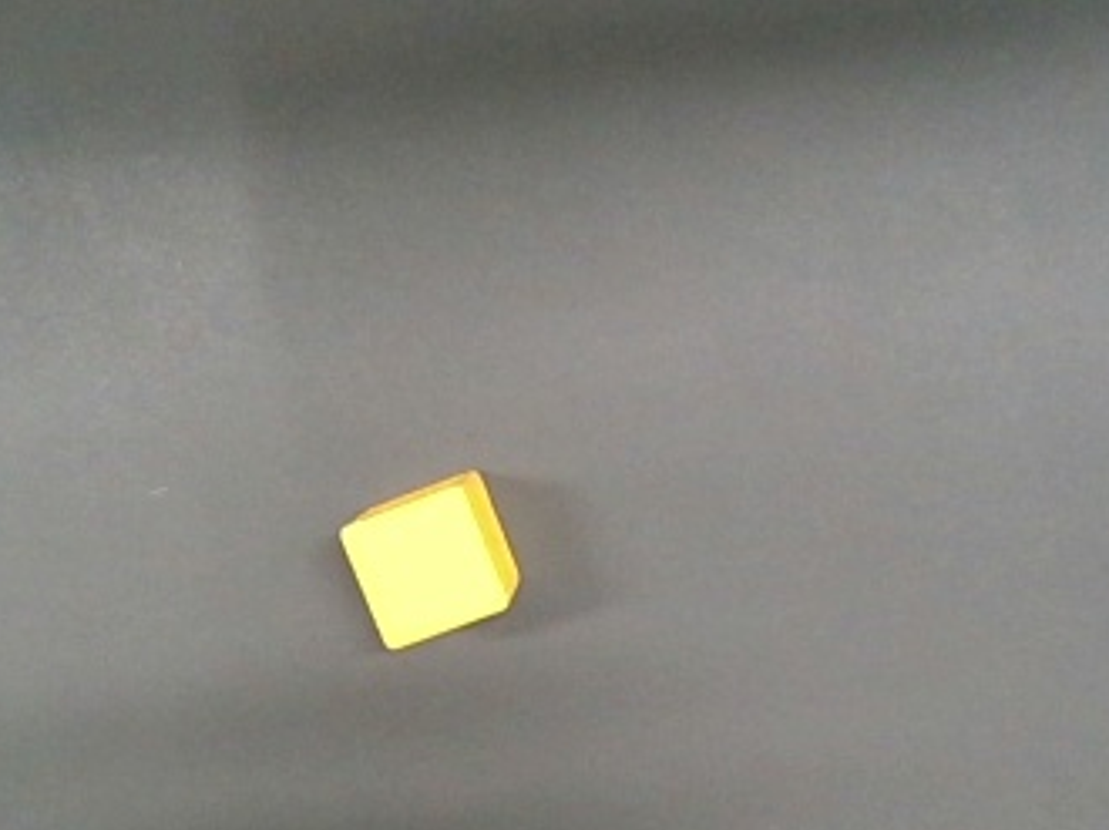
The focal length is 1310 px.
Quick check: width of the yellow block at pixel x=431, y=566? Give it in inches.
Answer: My estimate is 2.2 inches.
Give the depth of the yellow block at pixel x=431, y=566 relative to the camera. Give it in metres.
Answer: Depth: 0.489 metres.
